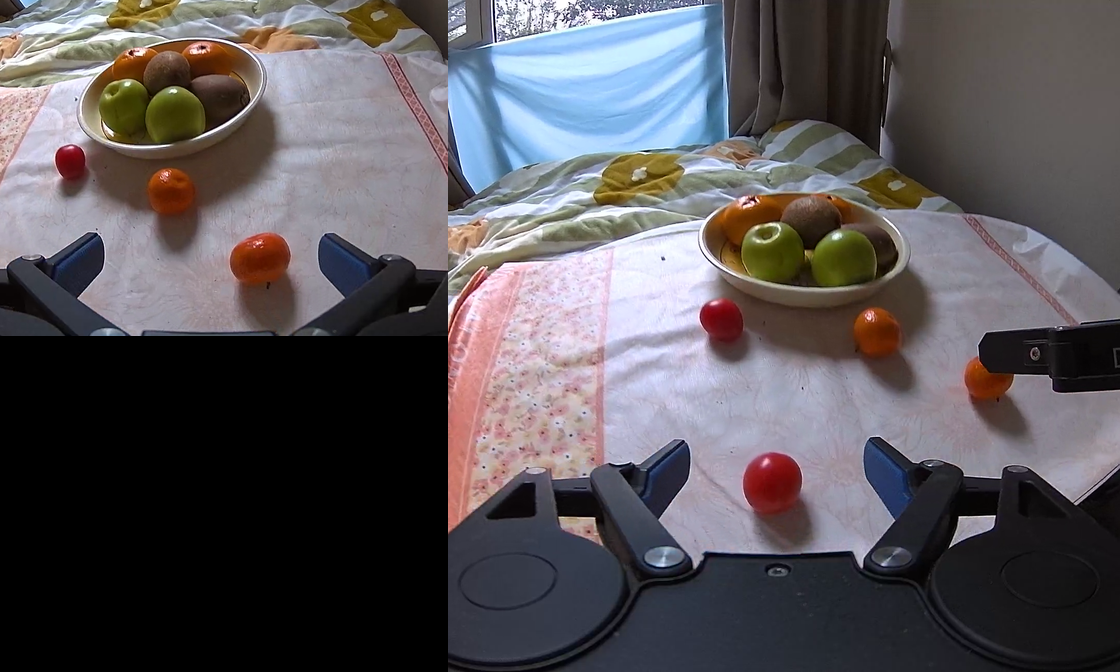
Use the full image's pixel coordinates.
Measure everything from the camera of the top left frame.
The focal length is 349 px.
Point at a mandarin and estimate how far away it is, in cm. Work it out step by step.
Pixel: (171, 190)
Endpoints: (146, 192), (195, 192)
Size in pixels = 195 - 146 = 49 px
Actual size ≈ 3.9 cm
Distance from the camera = focal length · actual size / size in pixels = 349 · 3.9 / 49 = 27.8 cm
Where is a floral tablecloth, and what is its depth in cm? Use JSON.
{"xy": [366, 156], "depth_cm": 29.6}
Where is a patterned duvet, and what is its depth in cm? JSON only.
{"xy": [203, 3], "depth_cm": 91.2}
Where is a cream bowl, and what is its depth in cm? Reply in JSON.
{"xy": [252, 101], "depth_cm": 31.8}
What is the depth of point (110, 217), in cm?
28.8
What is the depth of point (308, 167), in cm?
29.9
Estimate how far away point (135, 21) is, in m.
0.98
